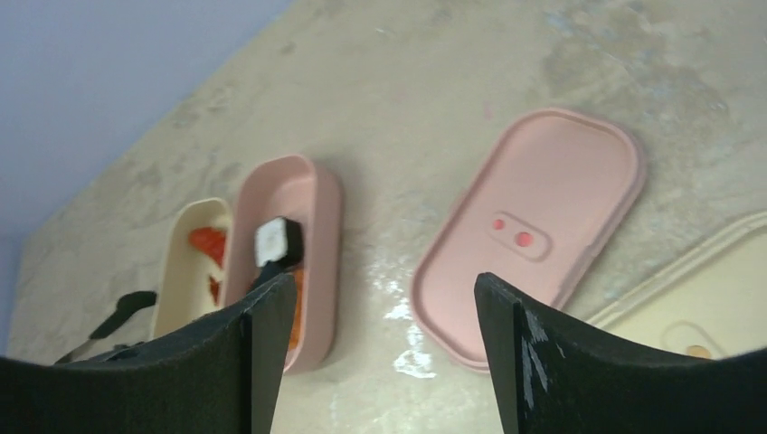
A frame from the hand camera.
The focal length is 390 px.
Query: When the beige lid near (706, 306) is moved to the pink lid near (534, 225), does it go right or left in the photo?
Result: left
Query: Which way does the pink lid near (534, 225) have to go in the picture to reach the beige lid near (706, 306)? Up or down?
Result: down
